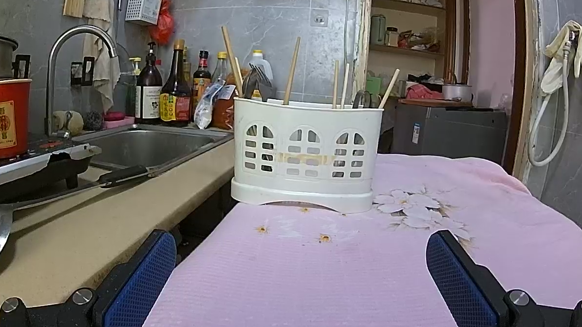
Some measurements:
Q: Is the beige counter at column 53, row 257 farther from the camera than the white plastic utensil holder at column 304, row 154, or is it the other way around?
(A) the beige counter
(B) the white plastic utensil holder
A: B
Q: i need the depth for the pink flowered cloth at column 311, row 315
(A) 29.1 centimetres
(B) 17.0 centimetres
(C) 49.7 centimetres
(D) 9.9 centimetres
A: B
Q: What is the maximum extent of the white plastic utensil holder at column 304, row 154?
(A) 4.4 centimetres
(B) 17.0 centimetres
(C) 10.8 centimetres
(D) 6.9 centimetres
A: B
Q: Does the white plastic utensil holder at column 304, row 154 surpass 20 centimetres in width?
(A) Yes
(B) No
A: B
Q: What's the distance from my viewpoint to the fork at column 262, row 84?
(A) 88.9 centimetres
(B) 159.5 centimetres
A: A
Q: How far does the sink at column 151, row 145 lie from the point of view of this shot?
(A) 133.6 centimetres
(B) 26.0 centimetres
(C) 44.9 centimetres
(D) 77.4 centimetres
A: D
